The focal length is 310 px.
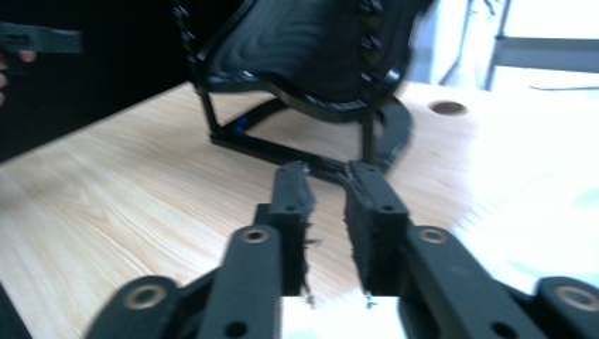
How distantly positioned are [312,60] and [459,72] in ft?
6.94

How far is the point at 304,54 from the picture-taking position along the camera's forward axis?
13.79 inches

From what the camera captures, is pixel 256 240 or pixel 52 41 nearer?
pixel 256 240

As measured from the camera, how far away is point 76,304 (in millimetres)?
262

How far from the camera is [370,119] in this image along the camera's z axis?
28.4cm

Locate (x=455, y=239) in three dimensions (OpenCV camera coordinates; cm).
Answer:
(3.6, 1.6, 7.1)

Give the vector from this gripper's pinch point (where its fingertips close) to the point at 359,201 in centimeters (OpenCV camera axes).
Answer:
(0.8, 0.2, -2.6)

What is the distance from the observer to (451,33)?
70.68 inches

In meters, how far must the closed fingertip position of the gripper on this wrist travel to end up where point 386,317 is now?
0.16

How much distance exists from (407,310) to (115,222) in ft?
1.17

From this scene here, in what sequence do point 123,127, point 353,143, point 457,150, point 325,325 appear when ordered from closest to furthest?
point 325,325 < point 457,150 < point 353,143 < point 123,127

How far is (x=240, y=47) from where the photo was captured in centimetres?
41.5

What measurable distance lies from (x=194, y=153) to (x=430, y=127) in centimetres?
33.6

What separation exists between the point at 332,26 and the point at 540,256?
30.6cm

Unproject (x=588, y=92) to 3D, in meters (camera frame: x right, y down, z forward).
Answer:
(1.634, -0.433, 1.724)

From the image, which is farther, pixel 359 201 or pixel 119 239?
pixel 119 239

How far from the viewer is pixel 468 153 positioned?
1.206 feet

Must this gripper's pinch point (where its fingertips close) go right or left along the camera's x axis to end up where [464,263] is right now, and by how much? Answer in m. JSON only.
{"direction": "right", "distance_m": 0.024}

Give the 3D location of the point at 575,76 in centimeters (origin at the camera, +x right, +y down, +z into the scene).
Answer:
(159.4, -53.1, 175.8)

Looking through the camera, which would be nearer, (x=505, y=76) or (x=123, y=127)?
(x=123, y=127)

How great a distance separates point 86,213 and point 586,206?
52.3cm

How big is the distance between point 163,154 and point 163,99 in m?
0.24

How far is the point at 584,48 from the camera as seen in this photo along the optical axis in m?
1.34

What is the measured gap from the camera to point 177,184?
38.8 cm

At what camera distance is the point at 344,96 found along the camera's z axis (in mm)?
285

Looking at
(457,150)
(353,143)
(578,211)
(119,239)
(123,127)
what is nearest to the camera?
(578,211)

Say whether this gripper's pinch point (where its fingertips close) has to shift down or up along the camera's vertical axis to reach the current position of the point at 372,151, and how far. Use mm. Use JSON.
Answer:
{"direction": "up", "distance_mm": 24}
